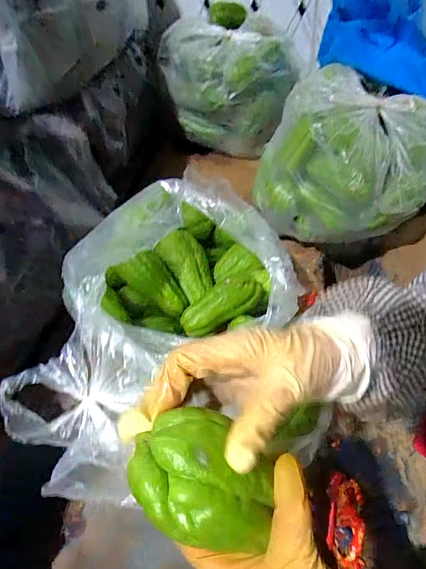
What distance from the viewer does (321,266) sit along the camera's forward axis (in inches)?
27.42

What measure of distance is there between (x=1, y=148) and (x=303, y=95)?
0.45m

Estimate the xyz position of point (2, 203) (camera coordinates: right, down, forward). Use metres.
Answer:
(-0.265, -0.096, 0.550)

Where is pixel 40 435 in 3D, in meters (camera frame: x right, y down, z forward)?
(-0.176, 0.166, 0.389)

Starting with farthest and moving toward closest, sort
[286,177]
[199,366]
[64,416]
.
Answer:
[286,177]
[64,416]
[199,366]

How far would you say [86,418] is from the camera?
1.312 ft

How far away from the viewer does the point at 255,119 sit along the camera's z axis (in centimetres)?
85.0

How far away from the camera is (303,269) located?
674 mm

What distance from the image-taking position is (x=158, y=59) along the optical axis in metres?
0.86

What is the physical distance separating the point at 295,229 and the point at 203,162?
0.38 m

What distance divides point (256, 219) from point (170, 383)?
40.4 cm

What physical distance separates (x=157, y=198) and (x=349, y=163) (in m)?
0.31

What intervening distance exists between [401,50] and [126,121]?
564mm

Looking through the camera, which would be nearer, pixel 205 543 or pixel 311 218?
pixel 205 543

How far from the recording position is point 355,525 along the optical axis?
453 millimetres

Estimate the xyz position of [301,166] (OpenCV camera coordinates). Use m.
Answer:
(0.162, -0.191, 0.609)

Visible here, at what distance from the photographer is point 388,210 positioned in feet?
1.86

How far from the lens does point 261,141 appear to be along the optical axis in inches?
35.56

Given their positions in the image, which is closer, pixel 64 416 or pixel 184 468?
pixel 184 468

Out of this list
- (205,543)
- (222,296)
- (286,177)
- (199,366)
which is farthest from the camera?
(286,177)

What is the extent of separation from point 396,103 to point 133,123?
0.55 m

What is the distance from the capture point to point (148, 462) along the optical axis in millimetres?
176
